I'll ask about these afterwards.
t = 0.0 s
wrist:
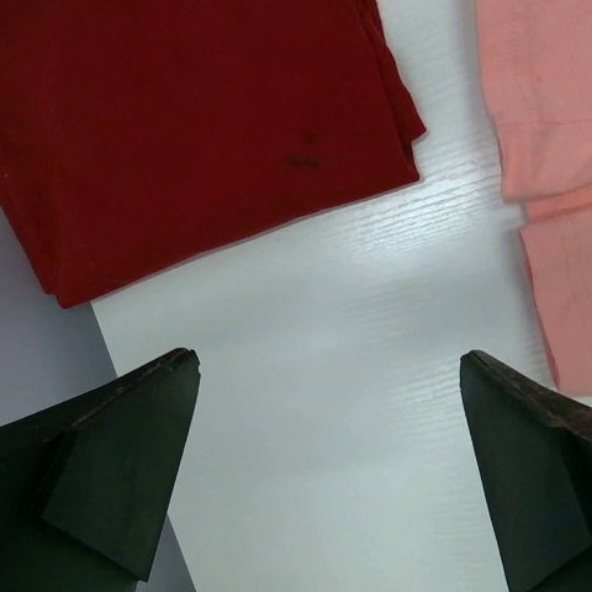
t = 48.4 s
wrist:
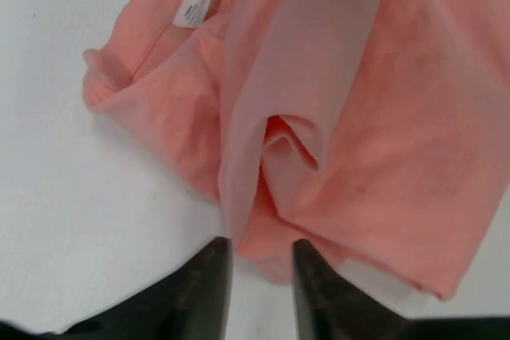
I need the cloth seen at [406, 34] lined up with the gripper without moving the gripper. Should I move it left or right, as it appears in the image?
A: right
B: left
B
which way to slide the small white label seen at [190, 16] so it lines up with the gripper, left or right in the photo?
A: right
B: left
A
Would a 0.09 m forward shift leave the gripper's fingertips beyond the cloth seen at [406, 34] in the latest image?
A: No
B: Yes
A
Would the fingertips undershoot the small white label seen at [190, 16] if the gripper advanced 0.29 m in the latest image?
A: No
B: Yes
A
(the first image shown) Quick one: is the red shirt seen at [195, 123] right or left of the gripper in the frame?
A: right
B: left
B
